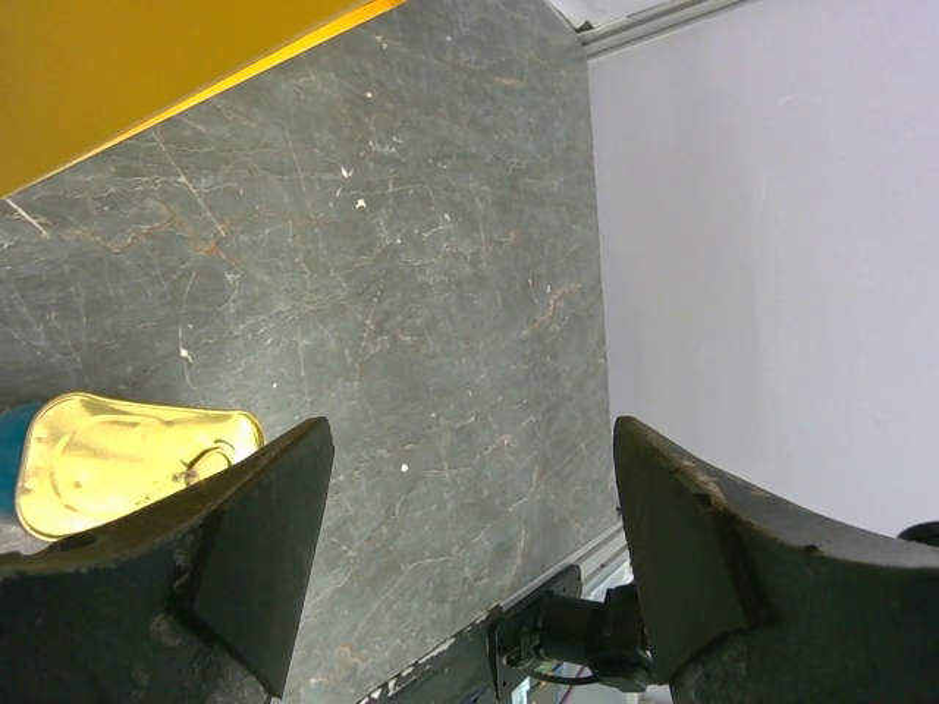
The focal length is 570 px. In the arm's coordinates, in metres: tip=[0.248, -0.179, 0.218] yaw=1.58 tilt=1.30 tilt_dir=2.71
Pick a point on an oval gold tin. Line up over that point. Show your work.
Oval gold tin: pixel (103, 458)
Spot straight below the gripper: (145, 437)
Offset right in the picture ≈ -0.015 m
Offset up in the picture ≈ -0.009 m
Picture right, in the arm's axes = (cos(yaw), sin(yaw)) = (cos(1.58), sin(1.58)) = (-0.009, 1.000)
Picture up, in the arm's axes = (-sin(yaw), cos(yaw)) = (-1.000, -0.009)
Move = offset right × picture right + offset up × picture up = -0.015 × (-0.009, 1.000) + (-0.009) × (-1.000, -0.009) = (0.009, -0.015) m
Goal = tip + move = (0.248, -0.179) + (0.009, -0.015) = (0.257, -0.194) m
Distance to move = √(0.009² + (-0.015)²) = 0.017 m
Lined up before the move (within 0.02 m)? 0.017 < 0.02, so yes
